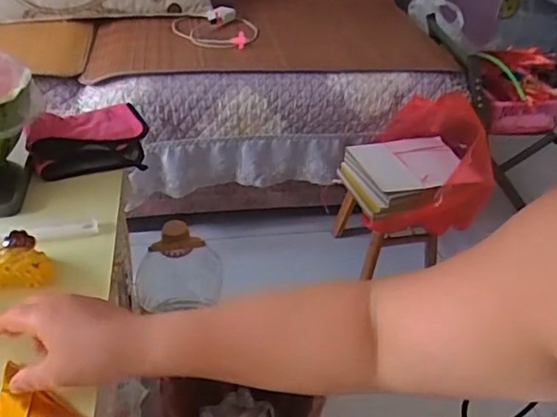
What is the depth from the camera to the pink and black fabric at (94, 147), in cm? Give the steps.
Opposite edges: (26, 145), (148, 130)
True span parallel to the image plane ~ 17.9 cm
Apparent span = sqrt((148 - 26)**2 + (145 - 130)**2) = 123 px
Focal length ~ 530 px
Distance = focal length * true span / apparent span = 530 * 17.9 / 123 = 77.1 cm
